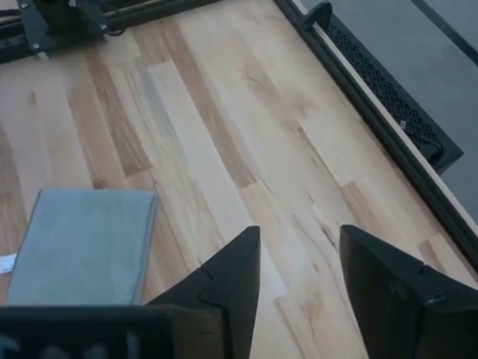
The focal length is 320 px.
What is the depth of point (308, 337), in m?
0.372
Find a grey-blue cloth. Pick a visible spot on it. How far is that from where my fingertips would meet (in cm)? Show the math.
Where the fingertips would meet: pixel (299, 236), depth ≈ 10.9 cm
Grey-blue cloth: pixel (83, 254), depth ≈ 38.6 cm
Ahead = object depth - fingertip depth = 38.6 - 10.9 = 27.7 cm
Right of the fingertips ≈ -23.4 cm
Down from the fingertips ≈ 7.0 cm
Straight-line distance = √(ahead² + right² + down²) = √(27.7² + (-23.4)² + 7.0²) = 36.9 cm
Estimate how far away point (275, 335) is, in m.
0.371
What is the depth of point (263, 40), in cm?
57.5
